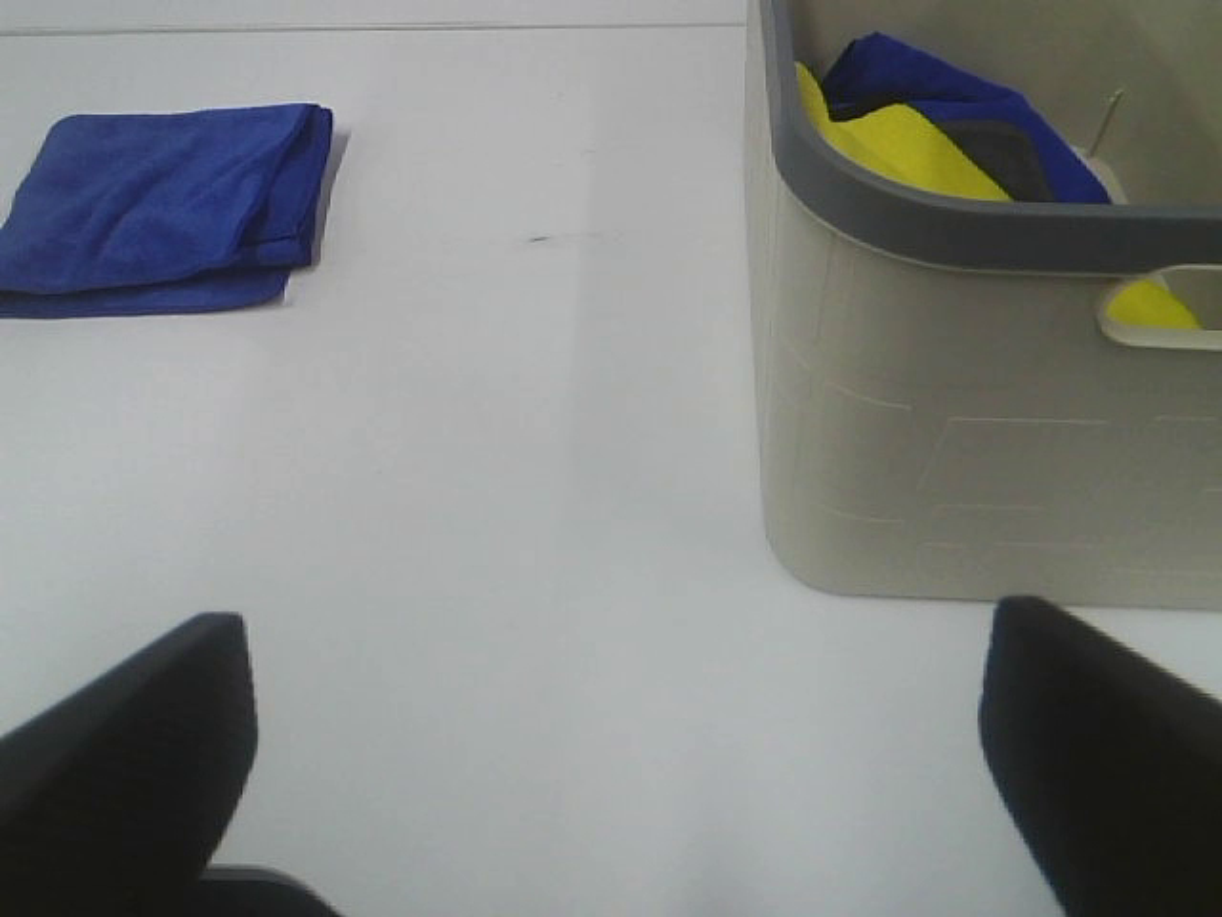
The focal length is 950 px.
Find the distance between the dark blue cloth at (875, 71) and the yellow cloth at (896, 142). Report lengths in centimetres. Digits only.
11.0
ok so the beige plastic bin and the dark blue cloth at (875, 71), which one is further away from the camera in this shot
dark blue cloth
